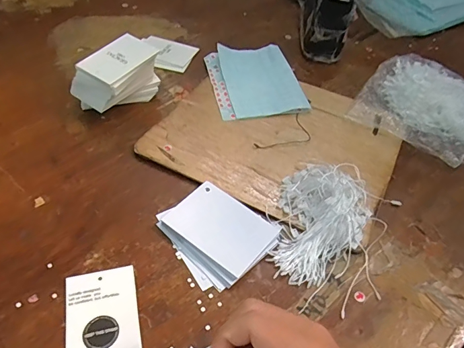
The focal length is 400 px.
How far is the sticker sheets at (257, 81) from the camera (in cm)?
58.4
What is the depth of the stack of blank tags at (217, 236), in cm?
40.7
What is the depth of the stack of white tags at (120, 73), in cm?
52.3
